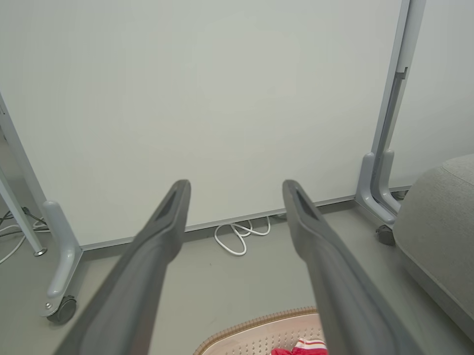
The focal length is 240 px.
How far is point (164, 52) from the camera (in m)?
0.53
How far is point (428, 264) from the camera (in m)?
0.51
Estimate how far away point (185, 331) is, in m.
0.55
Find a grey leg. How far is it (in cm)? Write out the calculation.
Position in the image: (56, 220)
Edge pixels: (60, 305), (62, 211)
Apparent span = sqrt((62 - 60)**2 + (305 - 211)**2) = 94 px
True span ~ 23.6 cm
Depth = focal length * true span / apparent span = 240 * 23.6 / 94 = 60.3 cm
